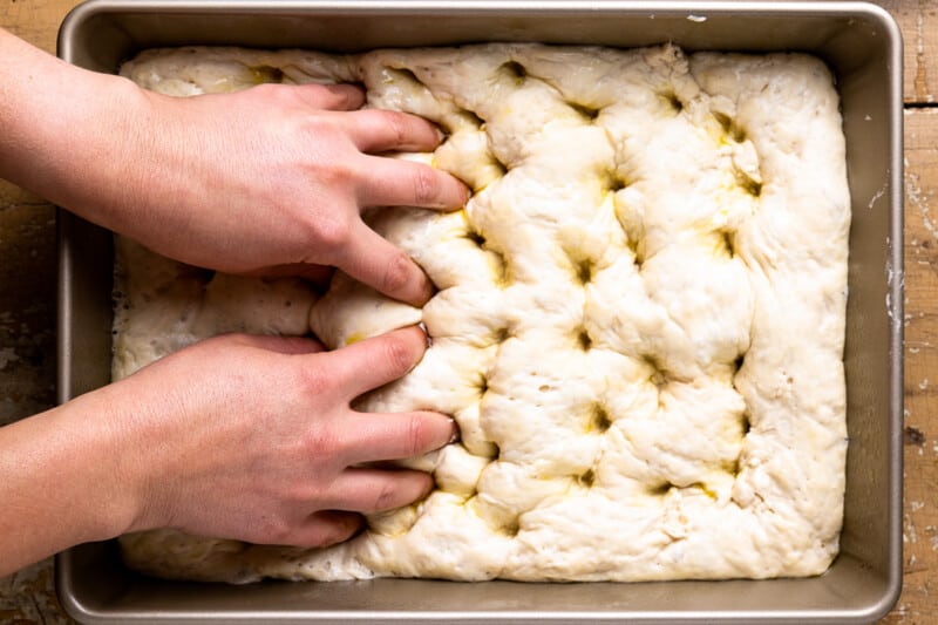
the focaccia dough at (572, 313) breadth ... 0.23 m
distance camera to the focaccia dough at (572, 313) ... 0.61 m
